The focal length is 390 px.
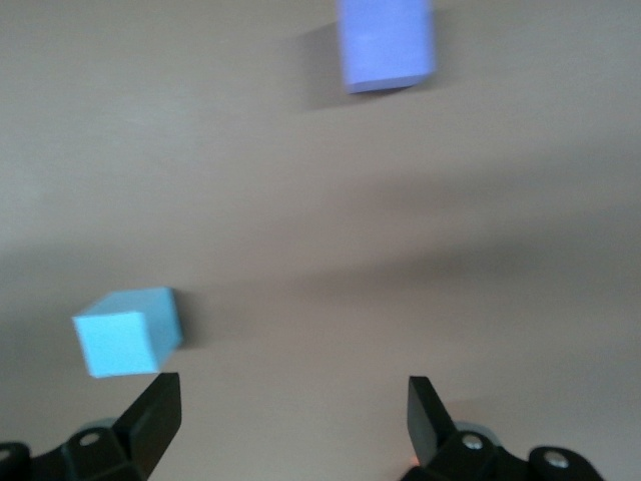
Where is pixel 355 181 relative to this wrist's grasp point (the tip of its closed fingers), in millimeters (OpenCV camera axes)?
(40, -116, 197)

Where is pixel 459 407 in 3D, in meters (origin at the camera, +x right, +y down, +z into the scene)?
(0.147, 0.178, 0.416)

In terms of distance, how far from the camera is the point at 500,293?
382mm

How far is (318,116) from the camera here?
1.138ft

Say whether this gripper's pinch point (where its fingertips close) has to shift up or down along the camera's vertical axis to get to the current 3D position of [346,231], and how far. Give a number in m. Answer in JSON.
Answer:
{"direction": "up", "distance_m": 0.069}

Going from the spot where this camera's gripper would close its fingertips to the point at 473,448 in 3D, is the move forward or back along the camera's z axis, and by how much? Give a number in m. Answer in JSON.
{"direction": "back", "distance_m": 0.063}

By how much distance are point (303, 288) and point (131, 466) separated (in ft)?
0.982

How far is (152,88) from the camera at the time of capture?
0.346 m

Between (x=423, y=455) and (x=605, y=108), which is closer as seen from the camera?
(x=423, y=455)

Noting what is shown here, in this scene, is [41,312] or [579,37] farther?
[41,312]

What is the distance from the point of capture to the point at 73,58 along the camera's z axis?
34.2cm

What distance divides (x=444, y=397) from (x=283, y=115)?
13.06 inches

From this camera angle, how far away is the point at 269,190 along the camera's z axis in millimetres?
365

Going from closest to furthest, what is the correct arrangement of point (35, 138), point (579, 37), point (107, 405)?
point (579, 37), point (35, 138), point (107, 405)

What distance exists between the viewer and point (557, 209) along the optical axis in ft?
1.179

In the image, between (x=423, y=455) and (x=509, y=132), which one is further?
(x=509, y=132)

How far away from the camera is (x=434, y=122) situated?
13.57 inches

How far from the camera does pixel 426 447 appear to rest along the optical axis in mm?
121

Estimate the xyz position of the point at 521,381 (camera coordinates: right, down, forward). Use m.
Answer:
(0.209, 0.147, 0.405)

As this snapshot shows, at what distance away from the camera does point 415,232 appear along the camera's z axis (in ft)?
1.215

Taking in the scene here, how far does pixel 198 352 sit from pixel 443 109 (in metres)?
0.342

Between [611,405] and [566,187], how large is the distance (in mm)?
244

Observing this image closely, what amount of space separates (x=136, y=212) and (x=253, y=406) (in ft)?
0.786

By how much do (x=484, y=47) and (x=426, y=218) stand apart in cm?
15.4

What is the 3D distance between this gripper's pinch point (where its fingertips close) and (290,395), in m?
0.279

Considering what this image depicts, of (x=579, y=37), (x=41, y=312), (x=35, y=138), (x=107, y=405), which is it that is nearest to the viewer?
(x=579, y=37)

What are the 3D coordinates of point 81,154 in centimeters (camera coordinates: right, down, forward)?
(-22.8, -8.2, 36.3)
